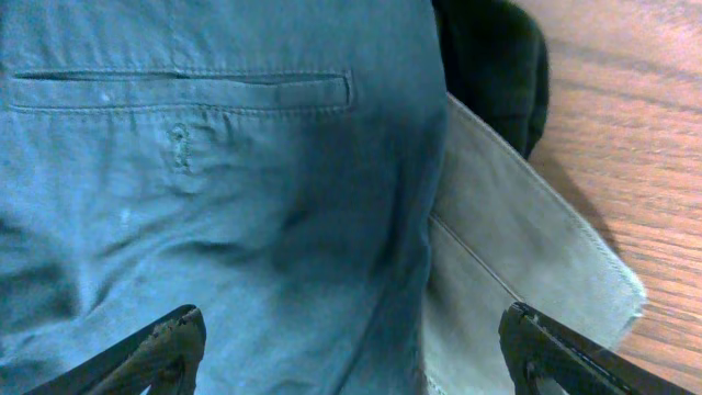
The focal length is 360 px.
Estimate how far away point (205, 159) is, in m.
0.143
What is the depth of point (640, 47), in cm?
16.3
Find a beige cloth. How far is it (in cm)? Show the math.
Position in the image: (516, 252)
Edge pixels: (432, 244), (622, 262)
Span in pixels = √((622 − 432)² + (262 − 244)²) = 191 px
True span ≈ 7.1 cm
Distance from the camera = focal length × true span ÷ span in pixels = 360 × 7.1 ÷ 191 = 13.4 cm
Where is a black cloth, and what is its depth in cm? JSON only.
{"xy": [494, 55], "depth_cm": 14.8}
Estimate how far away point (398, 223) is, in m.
0.140
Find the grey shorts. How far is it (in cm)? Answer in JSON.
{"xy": [166, 221], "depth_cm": 14.8}
